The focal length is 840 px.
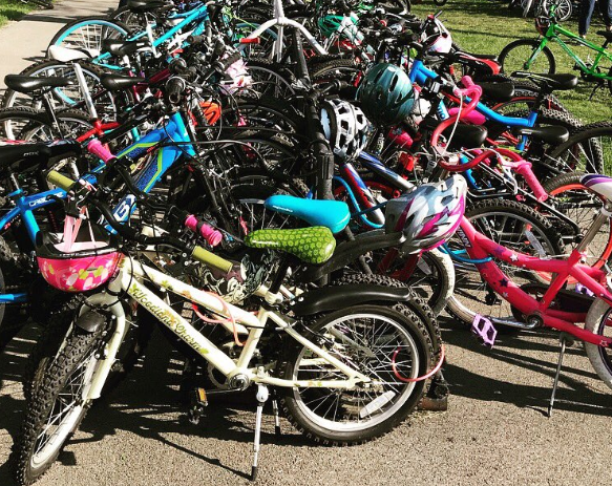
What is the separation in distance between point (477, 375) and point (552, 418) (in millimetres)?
431

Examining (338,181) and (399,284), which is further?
(338,181)

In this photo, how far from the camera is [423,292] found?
468 centimetres

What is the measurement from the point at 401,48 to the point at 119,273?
3258 mm

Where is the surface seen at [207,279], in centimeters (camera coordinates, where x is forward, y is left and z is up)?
(319, 37, -14)

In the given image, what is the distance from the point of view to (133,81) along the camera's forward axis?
4.10 metres

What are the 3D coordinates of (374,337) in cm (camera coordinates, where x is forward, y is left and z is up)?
(332, -27, -37)

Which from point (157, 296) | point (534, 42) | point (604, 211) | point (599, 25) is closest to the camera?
point (157, 296)

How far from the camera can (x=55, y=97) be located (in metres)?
5.95

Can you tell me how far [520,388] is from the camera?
3913mm

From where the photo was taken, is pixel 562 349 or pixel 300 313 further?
pixel 562 349

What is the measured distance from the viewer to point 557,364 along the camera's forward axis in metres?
3.93

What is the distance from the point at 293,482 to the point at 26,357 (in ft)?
4.88

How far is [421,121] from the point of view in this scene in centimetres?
482

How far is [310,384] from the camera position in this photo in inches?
128

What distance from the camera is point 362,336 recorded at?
3.32m

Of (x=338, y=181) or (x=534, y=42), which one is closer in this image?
(x=338, y=181)

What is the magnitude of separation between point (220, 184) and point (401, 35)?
239 cm

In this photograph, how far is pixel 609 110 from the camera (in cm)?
869

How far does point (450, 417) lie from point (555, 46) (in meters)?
9.02

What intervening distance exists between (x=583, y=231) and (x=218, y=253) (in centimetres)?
219

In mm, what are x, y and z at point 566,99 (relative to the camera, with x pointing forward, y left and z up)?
(9146, -2840, 1570)

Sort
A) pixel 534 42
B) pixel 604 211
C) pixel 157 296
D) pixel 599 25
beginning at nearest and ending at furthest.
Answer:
pixel 157 296 < pixel 604 211 < pixel 534 42 < pixel 599 25
